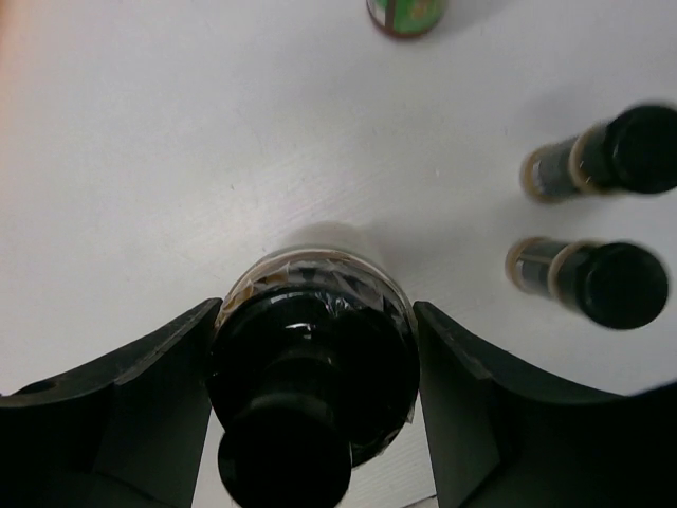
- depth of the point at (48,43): 11 inches.
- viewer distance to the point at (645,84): 11 inches.
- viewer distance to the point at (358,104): 11 inches.
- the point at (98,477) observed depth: 3 inches.
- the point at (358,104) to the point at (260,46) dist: 3 inches.
